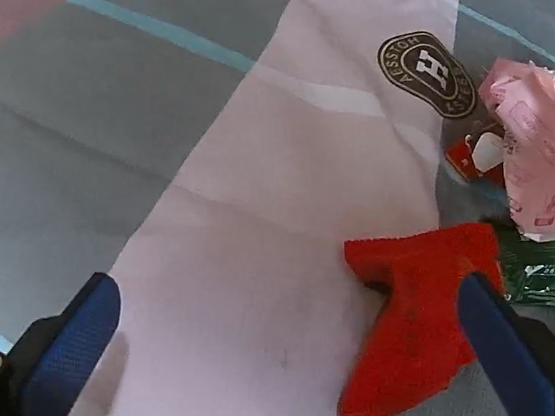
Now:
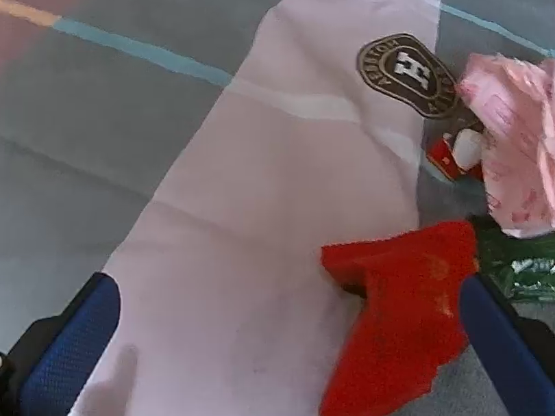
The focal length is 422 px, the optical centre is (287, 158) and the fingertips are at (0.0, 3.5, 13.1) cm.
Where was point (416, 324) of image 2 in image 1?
[439, 322]
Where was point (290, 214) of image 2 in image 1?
[312, 205]
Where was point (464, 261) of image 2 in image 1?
[487, 263]
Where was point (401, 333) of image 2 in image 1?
[424, 331]
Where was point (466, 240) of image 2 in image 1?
[489, 242]
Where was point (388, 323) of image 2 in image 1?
[410, 320]
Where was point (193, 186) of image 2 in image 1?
[214, 171]
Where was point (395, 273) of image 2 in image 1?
[419, 271]
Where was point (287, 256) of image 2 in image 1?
[309, 249]
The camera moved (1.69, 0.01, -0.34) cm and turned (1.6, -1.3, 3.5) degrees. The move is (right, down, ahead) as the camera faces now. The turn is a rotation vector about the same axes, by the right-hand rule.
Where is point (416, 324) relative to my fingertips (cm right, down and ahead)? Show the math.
Match in image 1: (439, 322)
Lens distortion: too large to triangulate
Estimated depth ≈ 13.8 cm
Right of the camera ≈ 4.6 cm
Down from the camera ≈ 6.0 cm
From the fingertips = (right, down, depth) - fingertips = (4.6, 6.0, 13.8) - (0.0, 3.5, 13.1) = (4.6, 2.5, 0.7) cm
Between the fingers? no
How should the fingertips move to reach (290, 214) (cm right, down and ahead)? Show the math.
Match in image 1: (312, 205)
Lens distortion: small
Without the rotation = (312, 205) rotated by (-1.6, 1.3, -3.5) degrees = (325, 215)
Shift in x = 325 - 290 = 35 px
Pixels from centre = 325 - 287 = 38 px
Depth = (focal length * move right - pixels from centre * move ahead) / shift = (422 * 1.69 - 38 * (-0.34)) / 35 = (713.18 - (-12.92)) / 35 = 726.1 / 35 = 20.7 cm
Right of the camera = (x - centre x) * depth / focal length = (290 - 287) * 20.7 / 422 = 0.1 cm
Down from the camera = (y - centre y) * depth / focal length = (214 - 158) * 20.7 / 422 = 2.7 cm
From the fingertips = (right, down, depth) - fingertips = (0.1, 2.7, 20.7) - (0.0, 3.5, 13.1) = (0.1, -0.8, 7.6) cm
Between the fingers? no
